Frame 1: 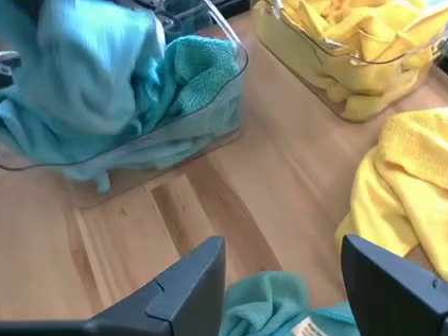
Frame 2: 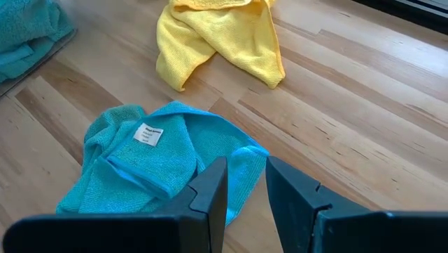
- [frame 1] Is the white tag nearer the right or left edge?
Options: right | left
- right
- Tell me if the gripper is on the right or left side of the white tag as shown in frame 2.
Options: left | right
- right
